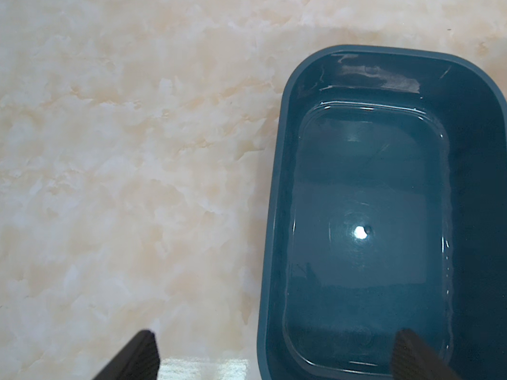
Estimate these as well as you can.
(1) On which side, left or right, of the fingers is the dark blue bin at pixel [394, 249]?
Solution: right
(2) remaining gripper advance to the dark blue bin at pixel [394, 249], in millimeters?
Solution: 149
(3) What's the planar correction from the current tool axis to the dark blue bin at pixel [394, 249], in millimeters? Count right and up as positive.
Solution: 97, -90
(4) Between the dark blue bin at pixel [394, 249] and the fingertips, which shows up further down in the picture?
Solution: the fingertips
